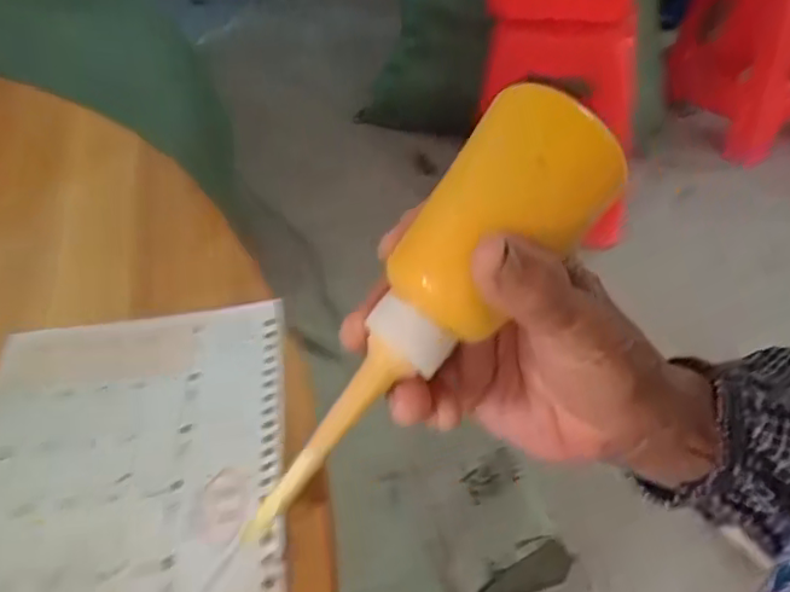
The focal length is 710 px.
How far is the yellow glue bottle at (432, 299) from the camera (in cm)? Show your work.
Endpoints: (557, 90), (250, 542)
Actual size ≈ 18.4 cm
Size in pixels = √((557 − 250)² + (542 − 90)²) = 546 px
Distance from the camera = focal length × actual size / size in pixels = 710 × 18.4 / 546 = 23.9 cm
